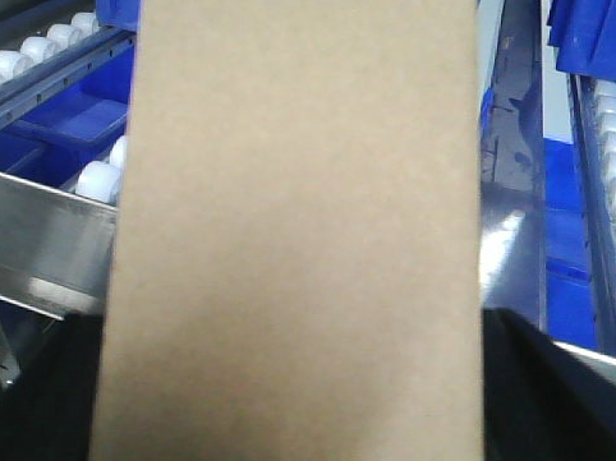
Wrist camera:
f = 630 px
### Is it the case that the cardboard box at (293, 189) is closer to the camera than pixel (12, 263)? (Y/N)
Y

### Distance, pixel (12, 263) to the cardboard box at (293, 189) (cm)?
around 35.5 cm

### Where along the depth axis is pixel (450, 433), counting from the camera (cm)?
around 8.5 cm

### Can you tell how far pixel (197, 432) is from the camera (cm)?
around 8.3 cm

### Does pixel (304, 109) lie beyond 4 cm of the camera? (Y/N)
Y

